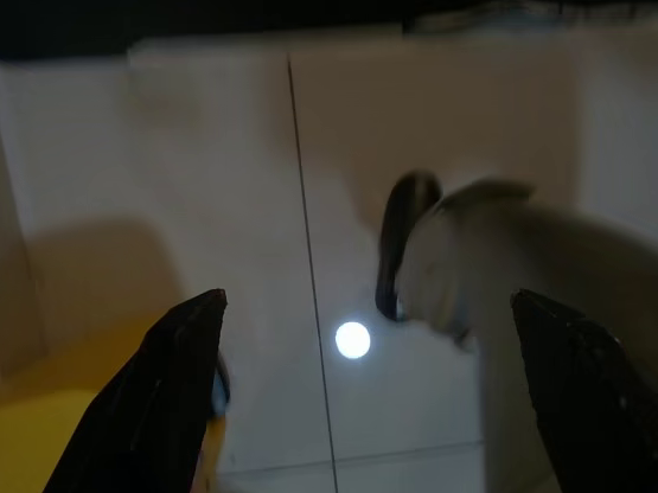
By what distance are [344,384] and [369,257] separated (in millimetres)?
178

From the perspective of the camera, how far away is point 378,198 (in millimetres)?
605

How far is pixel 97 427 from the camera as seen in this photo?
2.78 inches

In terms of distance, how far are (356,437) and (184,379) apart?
2.105 ft

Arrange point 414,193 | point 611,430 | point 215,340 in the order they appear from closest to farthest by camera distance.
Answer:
point 611,430 → point 215,340 → point 414,193

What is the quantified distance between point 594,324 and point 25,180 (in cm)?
64.6

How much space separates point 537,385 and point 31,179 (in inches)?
24.98

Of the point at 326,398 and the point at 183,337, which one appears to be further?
the point at 326,398

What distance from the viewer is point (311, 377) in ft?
2.12

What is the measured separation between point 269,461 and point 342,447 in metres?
0.10

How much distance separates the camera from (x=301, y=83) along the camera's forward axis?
57.6 cm

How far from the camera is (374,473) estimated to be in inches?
27.26

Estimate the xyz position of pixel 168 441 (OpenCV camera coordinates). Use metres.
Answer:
(-0.026, 0.032, 0.078)

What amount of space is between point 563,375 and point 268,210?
0.54 metres

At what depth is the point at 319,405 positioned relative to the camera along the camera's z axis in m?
0.65

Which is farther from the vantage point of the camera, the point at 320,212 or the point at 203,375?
the point at 320,212

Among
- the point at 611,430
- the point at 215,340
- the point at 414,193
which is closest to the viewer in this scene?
the point at 611,430

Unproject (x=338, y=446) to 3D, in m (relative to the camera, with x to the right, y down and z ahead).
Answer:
(0.014, 0.284, 0.677)

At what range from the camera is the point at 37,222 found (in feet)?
1.93

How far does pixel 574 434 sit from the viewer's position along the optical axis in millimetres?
82

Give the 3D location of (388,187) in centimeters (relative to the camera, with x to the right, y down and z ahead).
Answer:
(7.4, -7.3, 60.2)

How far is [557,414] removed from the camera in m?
0.09
